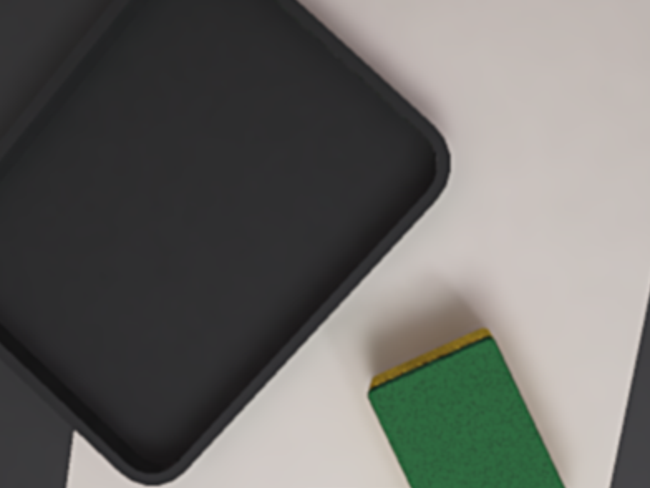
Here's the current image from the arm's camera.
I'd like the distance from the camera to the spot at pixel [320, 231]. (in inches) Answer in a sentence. I'd estimate 12.5in.
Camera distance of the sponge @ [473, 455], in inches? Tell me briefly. 11.3in, roughly.
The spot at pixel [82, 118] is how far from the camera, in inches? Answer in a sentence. It's roughly 13.0in from the lens.
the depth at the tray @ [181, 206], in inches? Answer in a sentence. I'd say 12.8in.
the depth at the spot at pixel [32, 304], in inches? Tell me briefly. Close to 13.3in.
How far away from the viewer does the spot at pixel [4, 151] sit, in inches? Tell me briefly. 12.7in from the camera.
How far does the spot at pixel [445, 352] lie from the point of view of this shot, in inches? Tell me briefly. Close to 11.6in.
